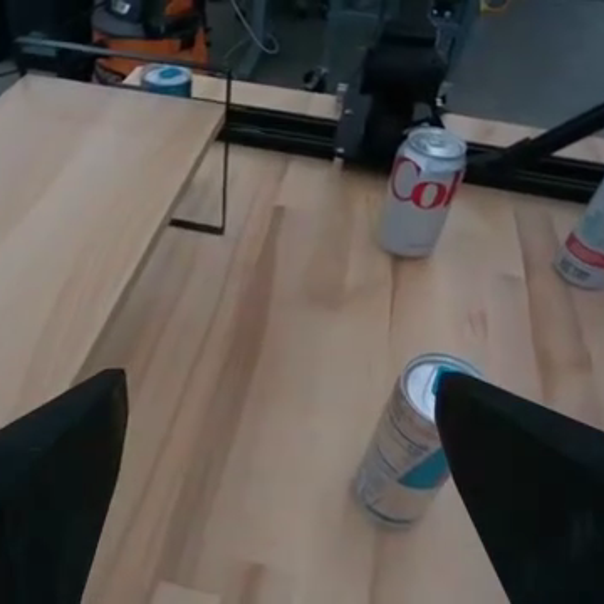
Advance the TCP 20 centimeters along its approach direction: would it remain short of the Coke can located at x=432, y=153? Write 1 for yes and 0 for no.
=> 1
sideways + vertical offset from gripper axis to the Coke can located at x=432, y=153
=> 16 centimeters to the right, then 2 centimeters up
